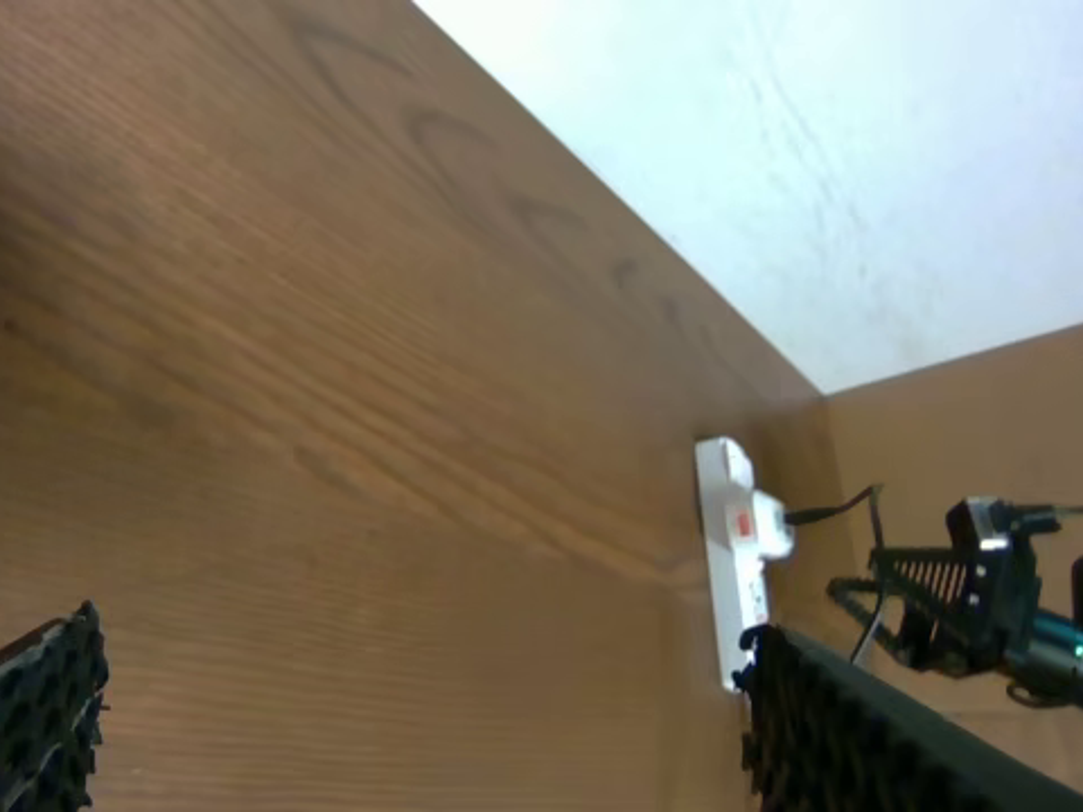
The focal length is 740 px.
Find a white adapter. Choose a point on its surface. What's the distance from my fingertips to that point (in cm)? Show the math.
Where the fingertips would meet: at (435, 666), depth ~ 9.5 cm
White adapter: at (745, 531), depth ~ 59.6 cm
Ahead = object depth - fingertip depth = 59.6 - 9.5 = 50.1 cm
Right of the fingertips ~ 24.8 cm
Down from the fingertips ~ 6.7 cm
Straight-line distance = sqrt(ahead**2 + right**2 + down**2) = sqrt(50.1**2 + 24.8**2 + 6.7**2) = 56.3 cm
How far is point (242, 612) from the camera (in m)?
0.287
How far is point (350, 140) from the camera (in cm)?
40.9
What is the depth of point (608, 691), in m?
0.463
